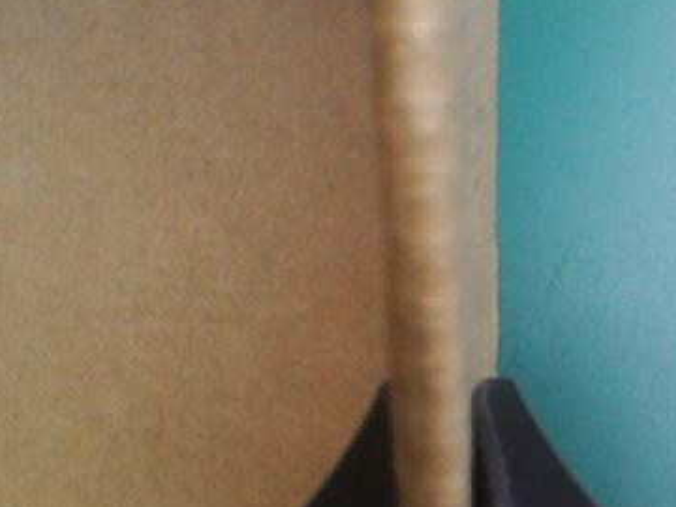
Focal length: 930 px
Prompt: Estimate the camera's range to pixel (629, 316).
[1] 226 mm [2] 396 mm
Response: 2

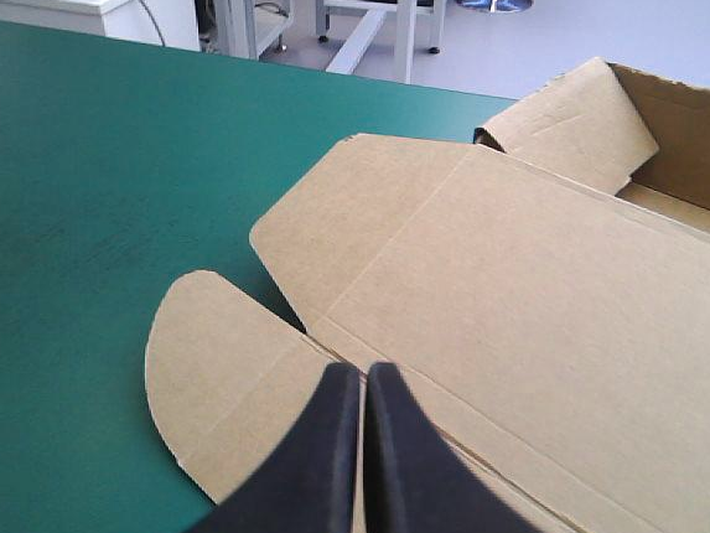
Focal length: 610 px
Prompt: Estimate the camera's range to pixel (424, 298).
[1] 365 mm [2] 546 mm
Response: 1

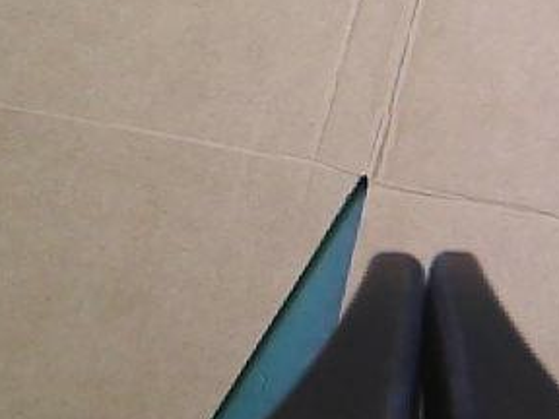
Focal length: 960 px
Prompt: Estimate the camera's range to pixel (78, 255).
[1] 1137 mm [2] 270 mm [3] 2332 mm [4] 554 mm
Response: 2

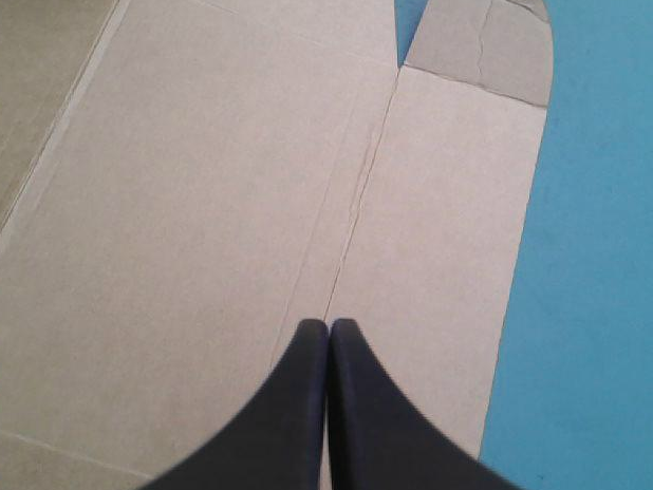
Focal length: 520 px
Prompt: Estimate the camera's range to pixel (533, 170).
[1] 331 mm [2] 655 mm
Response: 1

